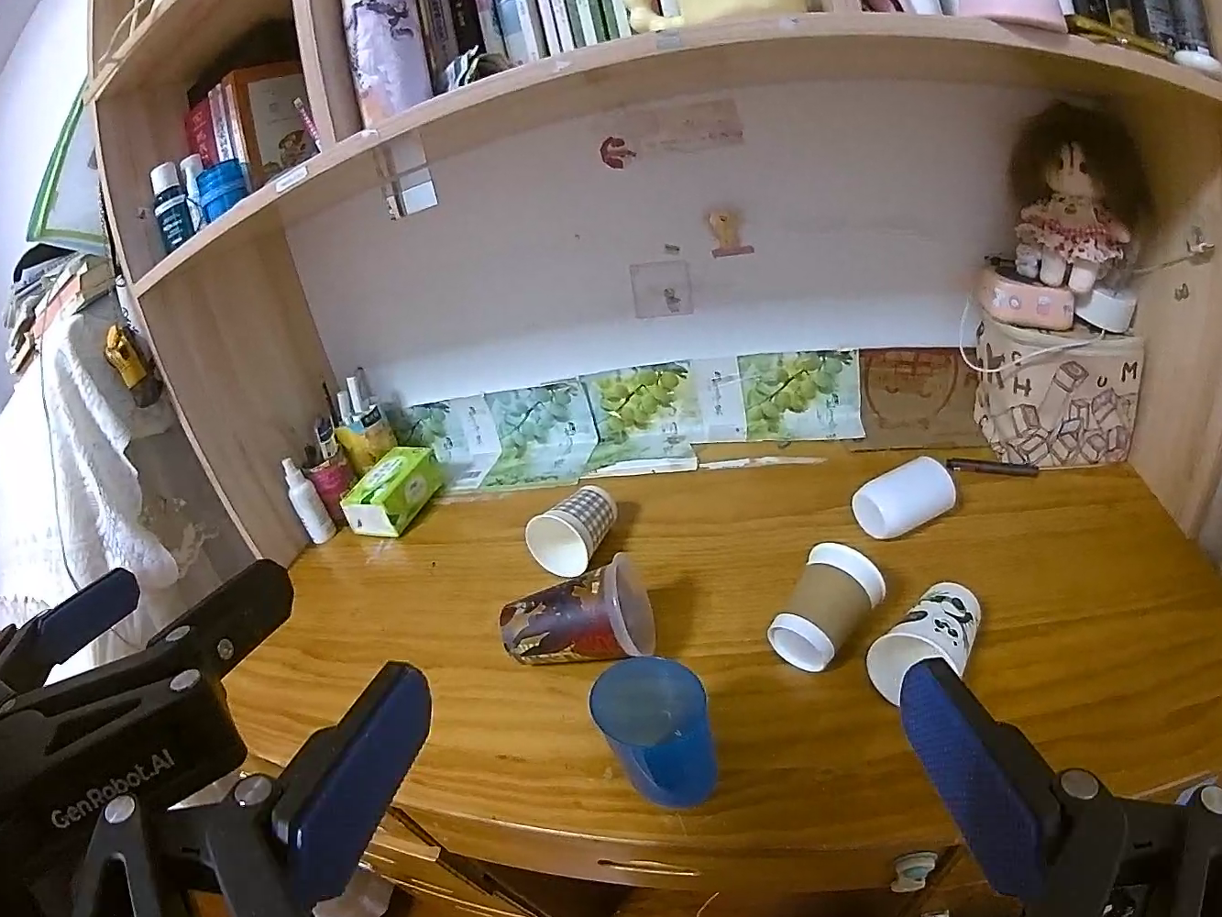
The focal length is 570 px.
If x increases rightward in the image, is the image x of the brown sleeved cup at (830,608) minus the image x of the doll negative or positive?
=> negative
If objects are stored in an array ordered by image column, with index 0 at the left, which gets index 0: the brown sleeved cup at (830,608) or the doll?
=> the brown sleeved cup
With the origin at the plain white cup at (903,498) and x increasing to the right in the image, is the checkered paper cup at (570,530)'s x coordinate positive or negative?
=> negative
After the wrist spins the camera 180 degrees about its viewing axis, where does the white printed cup at (928,640) appear, right or left?
=> left
Which appears later when sweeping across the photo from left to right, the checkered paper cup at (570,530) or the plain white cup at (903,498)?
=> the plain white cup
If this scene were split into depth-ordered layers for compositing, would the layer for the plain white cup at (903,498) sit below the layer for the white printed cup at (928,640)?
=> yes
